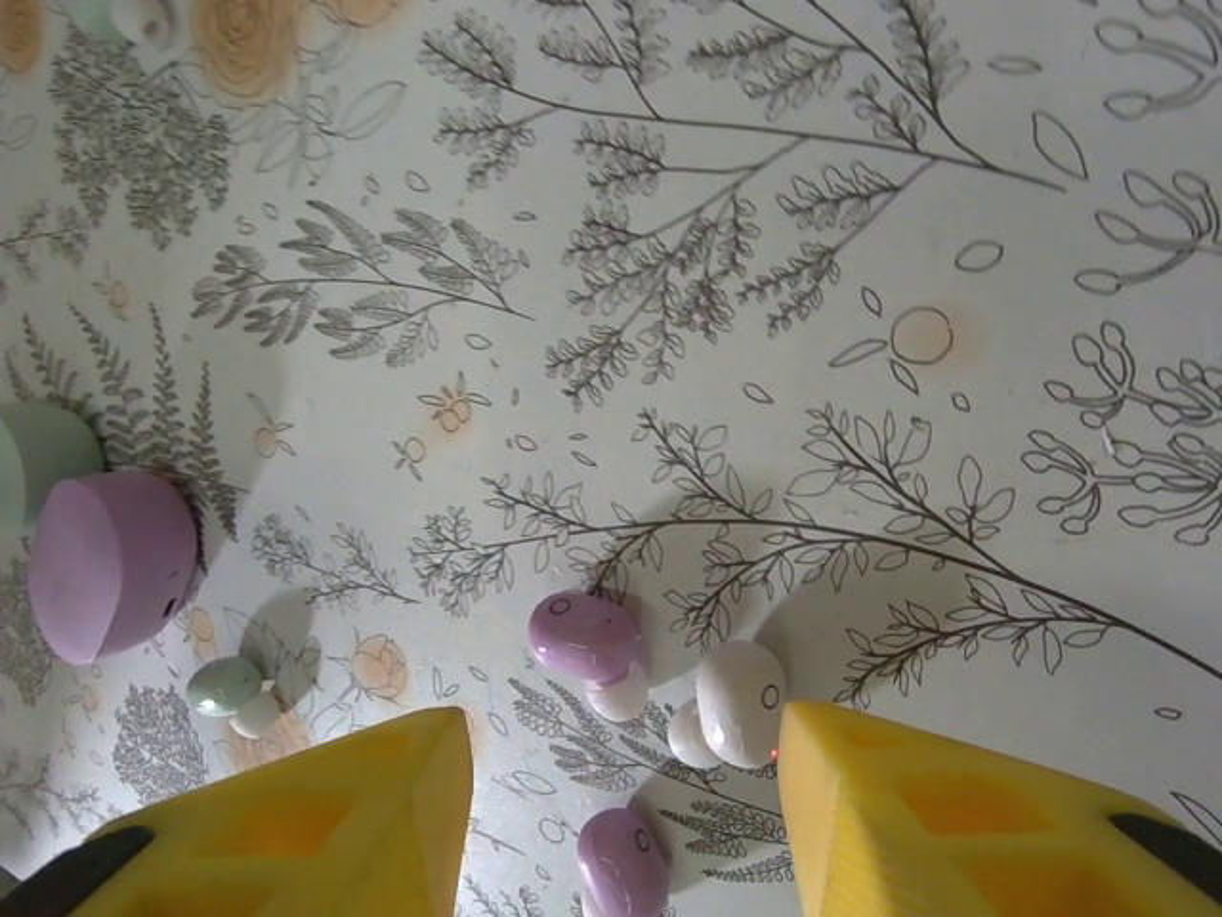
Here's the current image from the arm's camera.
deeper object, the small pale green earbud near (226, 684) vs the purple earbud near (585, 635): The small pale green earbud.
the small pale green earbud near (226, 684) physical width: 1.8 centimetres.
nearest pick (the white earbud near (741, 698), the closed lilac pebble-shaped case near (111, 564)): The white earbud.
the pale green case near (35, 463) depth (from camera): 21.2 centimetres.
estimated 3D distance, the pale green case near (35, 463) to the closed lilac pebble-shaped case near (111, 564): 4.9 centimetres.
